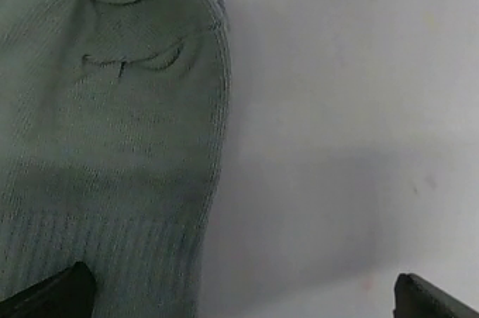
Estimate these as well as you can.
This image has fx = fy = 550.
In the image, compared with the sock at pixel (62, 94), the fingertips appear lower.
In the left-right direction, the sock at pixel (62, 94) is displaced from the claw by 4 cm to the left.
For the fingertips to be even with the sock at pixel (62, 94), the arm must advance 2 cm.
